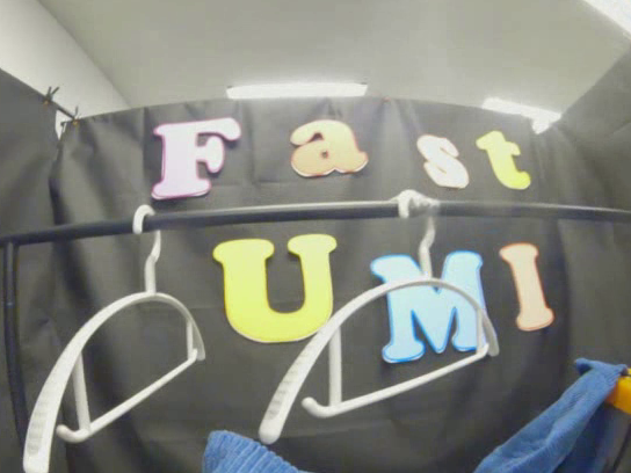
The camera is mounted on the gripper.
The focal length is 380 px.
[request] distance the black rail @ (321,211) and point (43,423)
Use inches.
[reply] approx. 11.6 inches
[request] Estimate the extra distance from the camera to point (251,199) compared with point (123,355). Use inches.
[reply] approx. 8.9 inches
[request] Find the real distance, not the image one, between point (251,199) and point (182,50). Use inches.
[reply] approx. 78.3 inches
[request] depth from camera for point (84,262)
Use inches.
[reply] approx. 35.1 inches
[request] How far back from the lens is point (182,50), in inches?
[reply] approx. 89.0 inches
